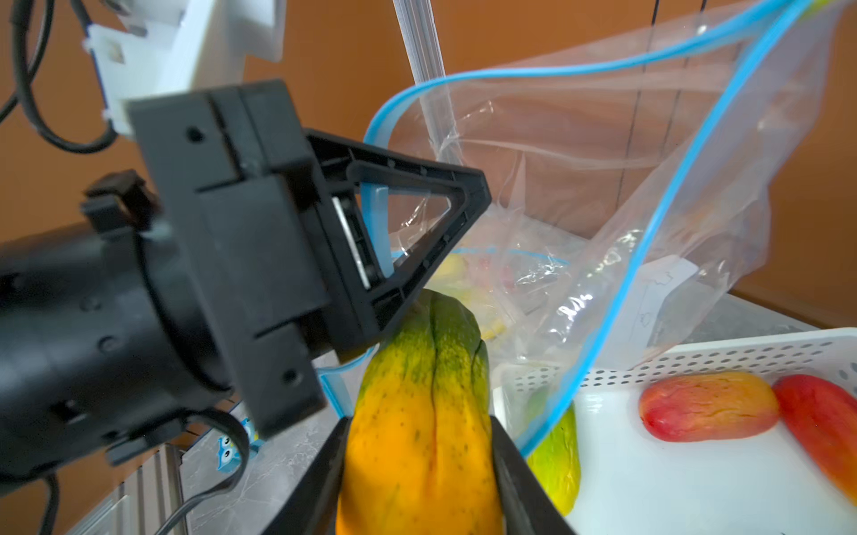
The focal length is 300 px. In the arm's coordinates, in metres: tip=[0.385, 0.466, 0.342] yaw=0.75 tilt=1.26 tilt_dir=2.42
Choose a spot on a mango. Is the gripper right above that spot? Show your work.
Mango: pixel (418, 371)
Going straight down, the gripper lands at: (421, 432)
Gap right in the image: about 0.004 m
Gap up in the image: about 0.010 m
Image right, in the arm's axes = (cos(yaw), sin(yaw)) = (cos(0.75), sin(0.75)) = (0.732, 0.682)
Image up, in the arm's axes = (-sin(yaw), cos(yaw)) = (-0.682, 0.732)
Move = gap right * image right + gap up * image up = 0.004 * (0.732, 0.682) + 0.010 * (-0.682, 0.732) = (-0.004, 0.010) m
Target = tip + move = (0.385, 0.466) + (-0.004, 0.010) = (0.381, 0.476) m
Distance to move = sqrt((-0.004)^2 + 0.010^2) = 0.011 m
Lined up (within 0.02 m)? 0.011 < 0.02, so yes
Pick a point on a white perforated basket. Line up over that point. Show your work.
White perforated basket: pixel (742, 354)
Going straight down, the gripper lands at: (421, 432)
Gap right in the image: about 0.260 m
Gap up in the image: about 0.124 m
Image right, in the arm's axes = (cos(yaw), sin(yaw)) = (cos(0.75), sin(0.75)) = (0.732, 0.682)
Image up, in the arm's axes = (-sin(yaw), cos(yaw)) = (-0.682, 0.732)
Move = gap right * image right + gap up * image up = 0.260 * (0.732, 0.682) + 0.124 * (-0.682, 0.732) = (0.106, 0.268) m
Target = tip + move = (0.385, 0.466) + (0.106, 0.268) = (0.491, 0.734) m
Distance to move = sqrt(0.106^2 + 0.268^2) = 0.288 m
Lined up already (within 0.02 m)? 0.288 >= 0.02, so no
